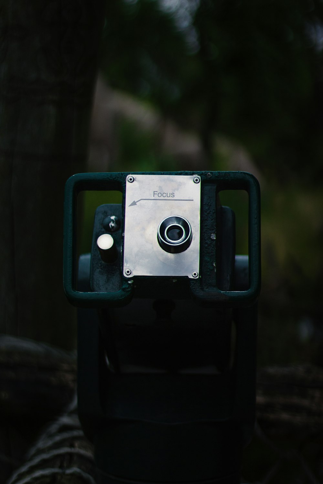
What's the actual width across the chrome lens ring? Answer in cm. Roughly is fine. Reply in plain English.

Roughly 5 centimeters.

What would you say the width of the silver metal plate is? Answer in cm. Roughly is fine. Reply in plain English.

The silver metal plate: about 11 centimeters.

What is the longest measurement of the metal viewfinder housing? Answer in cm. Roughly is fine. Reply in plain English.

Around 29 centimeters, longest side.

I want to know how far the engraved arrow is from the camera. Answer in cm. Roughly is fine. Reply in plain English.

106 centimeters from the camera.

